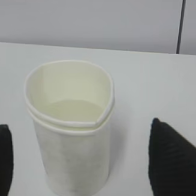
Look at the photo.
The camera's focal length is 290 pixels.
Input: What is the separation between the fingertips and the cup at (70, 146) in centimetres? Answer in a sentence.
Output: I estimate 7.3 centimeters.
